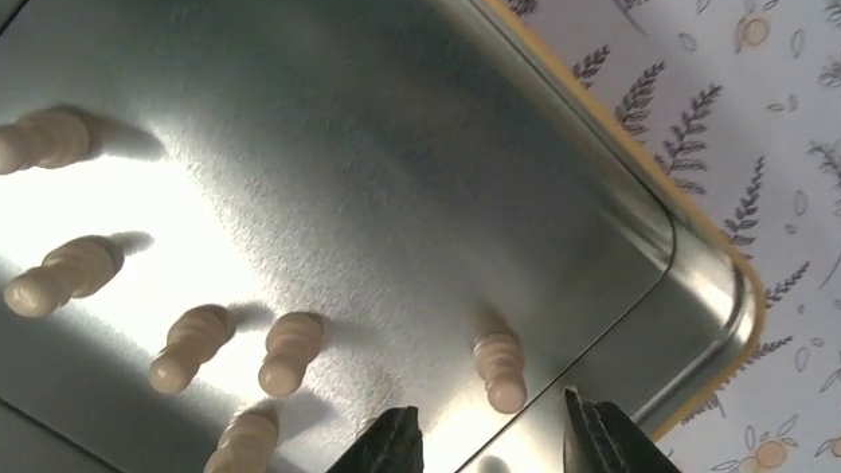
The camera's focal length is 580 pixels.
How far away is the tan pawn located at (200, 331) from the hand's fingertips?
1: 0.022 m
2: 0.110 m
3: 0.037 m
4: 0.064 m
=> 2
